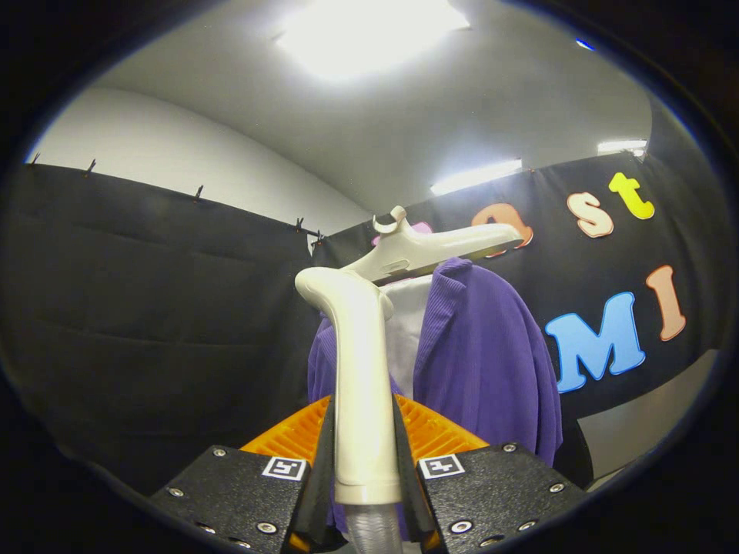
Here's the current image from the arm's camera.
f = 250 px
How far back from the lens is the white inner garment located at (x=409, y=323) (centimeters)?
Around 33.2cm.
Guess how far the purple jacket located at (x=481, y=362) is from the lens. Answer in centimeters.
Maybe 25.7cm.
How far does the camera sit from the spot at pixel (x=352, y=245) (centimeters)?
The camera is 121.8cm from the spot at pixel (x=352, y=245).
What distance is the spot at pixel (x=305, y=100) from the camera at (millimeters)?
Depth: 1625mm.
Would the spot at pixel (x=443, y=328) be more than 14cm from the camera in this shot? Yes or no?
Yes
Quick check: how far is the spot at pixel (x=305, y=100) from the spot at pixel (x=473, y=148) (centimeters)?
That's roughly 176.6cm.
